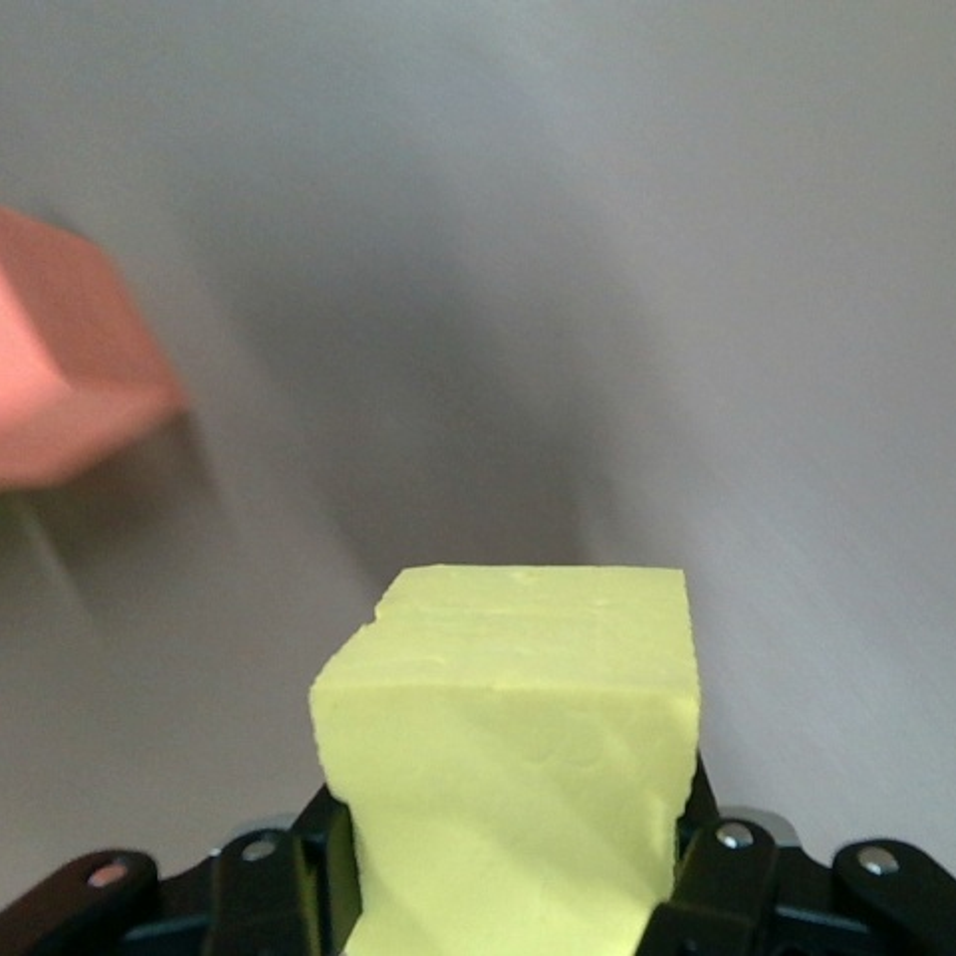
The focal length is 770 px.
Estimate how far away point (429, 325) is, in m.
0.252
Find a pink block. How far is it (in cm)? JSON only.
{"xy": [50, 369], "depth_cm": 19.4}
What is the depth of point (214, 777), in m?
0.263
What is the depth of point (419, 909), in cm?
12.6
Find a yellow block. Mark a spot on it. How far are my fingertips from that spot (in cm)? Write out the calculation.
Where the fingertips would meet: pixel (525, 761), depth ≈ 16.4 cm
Yellow block: pixel (506, 721), depth ≈ 11.7 cm
Ahead = object depth - fingertip depth = 11.7 - 16.4 = -4.7 cm
Right of the fingertips ≈ 0.0 cm
Down from the fingertips ≈ -2.3 cm
Straight-line distance = sqrt(ahead^2 + right^2 + down^2) = sqrt((-4.7)^2 + 0.0^2 + (-2.3)^2) = 5.2 cm
